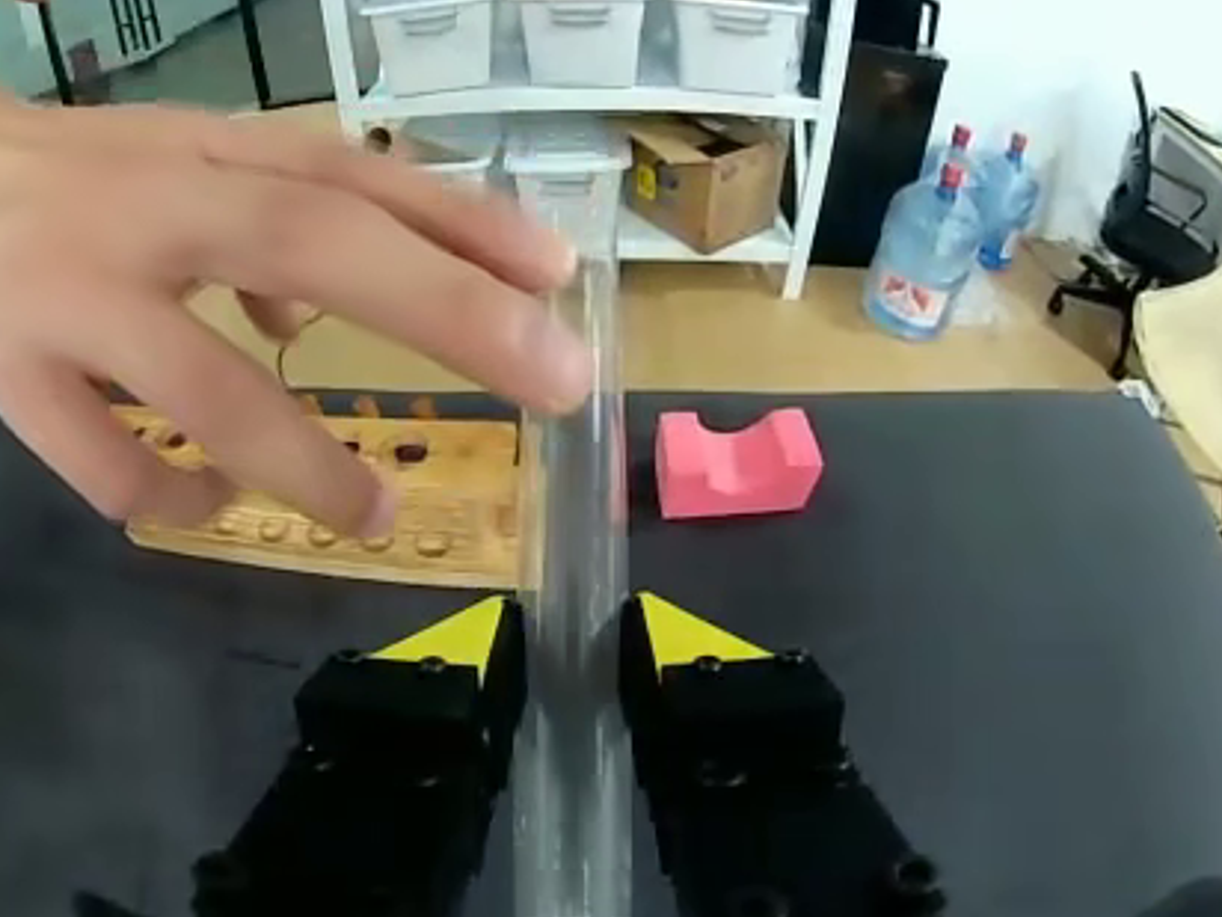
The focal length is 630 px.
<question>Estimate the pink notched block's real width, not how big it looks in the image.
A. 0.02 metres
B. 0.05 metres</question>
<answer>B. 0.05 metres</answer>
